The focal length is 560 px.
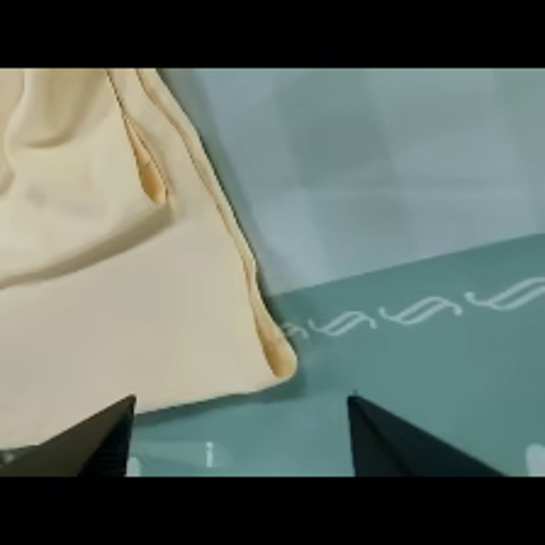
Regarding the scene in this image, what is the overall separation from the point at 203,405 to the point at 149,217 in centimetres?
11.3

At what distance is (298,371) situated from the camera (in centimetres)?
27.1

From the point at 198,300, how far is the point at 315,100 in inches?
4.80

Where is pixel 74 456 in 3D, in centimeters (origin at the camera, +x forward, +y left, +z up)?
(14.2, 4.1, -3.9)

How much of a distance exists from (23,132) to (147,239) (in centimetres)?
11.0

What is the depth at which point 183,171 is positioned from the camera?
0.901ft

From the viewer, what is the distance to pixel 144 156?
0.945ft

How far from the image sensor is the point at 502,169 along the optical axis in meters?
0.186

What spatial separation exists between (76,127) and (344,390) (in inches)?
8.20

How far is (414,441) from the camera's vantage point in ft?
0.501

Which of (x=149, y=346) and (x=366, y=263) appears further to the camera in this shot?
(x=149, y=346)

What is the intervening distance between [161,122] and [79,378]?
21.0cm

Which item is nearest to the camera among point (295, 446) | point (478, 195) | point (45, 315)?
point (478, 195)

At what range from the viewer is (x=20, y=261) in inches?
15.51

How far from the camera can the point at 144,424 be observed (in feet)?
1.232

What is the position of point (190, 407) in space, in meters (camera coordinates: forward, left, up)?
(0.337, 0.028, -0.063)

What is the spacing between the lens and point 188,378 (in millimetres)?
323

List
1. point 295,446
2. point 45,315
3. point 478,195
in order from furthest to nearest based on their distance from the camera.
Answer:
point 45,315 > point 295,446 > point 478,195

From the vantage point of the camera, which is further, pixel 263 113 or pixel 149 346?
pixel 149 346

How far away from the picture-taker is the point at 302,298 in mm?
255

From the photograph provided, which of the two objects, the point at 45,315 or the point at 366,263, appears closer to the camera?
the point at 366,263

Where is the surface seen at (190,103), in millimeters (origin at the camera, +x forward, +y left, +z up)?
(261, 21, 93)

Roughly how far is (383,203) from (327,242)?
1.23 inches
